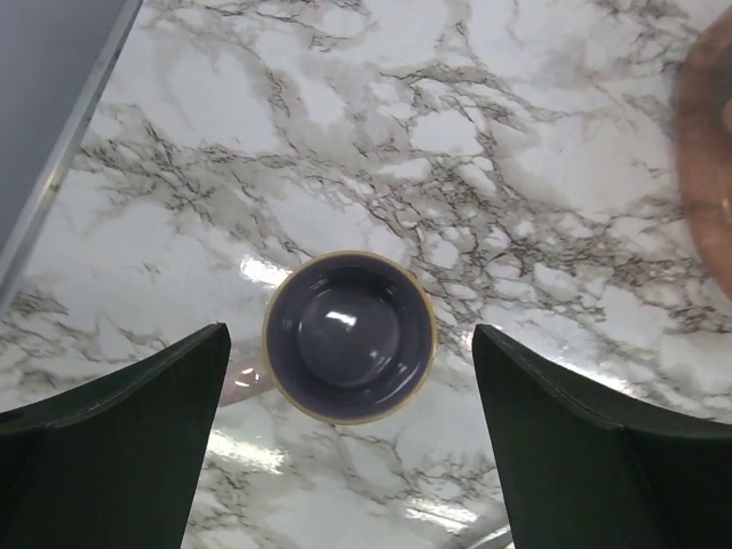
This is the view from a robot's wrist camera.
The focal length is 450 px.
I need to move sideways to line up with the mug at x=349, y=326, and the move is 4 mm to the left.
